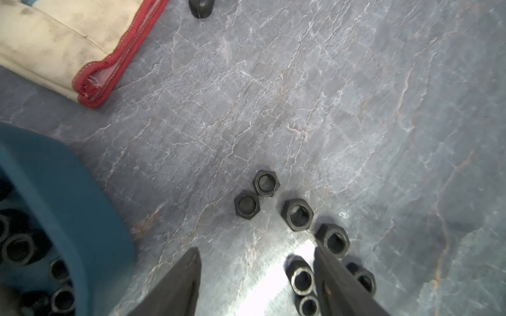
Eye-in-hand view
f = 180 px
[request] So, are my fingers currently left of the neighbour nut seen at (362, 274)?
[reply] yes
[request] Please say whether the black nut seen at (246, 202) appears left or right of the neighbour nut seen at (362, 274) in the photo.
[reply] left
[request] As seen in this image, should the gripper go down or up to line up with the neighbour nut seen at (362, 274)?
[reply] down
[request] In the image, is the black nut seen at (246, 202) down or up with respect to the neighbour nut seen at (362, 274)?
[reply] up
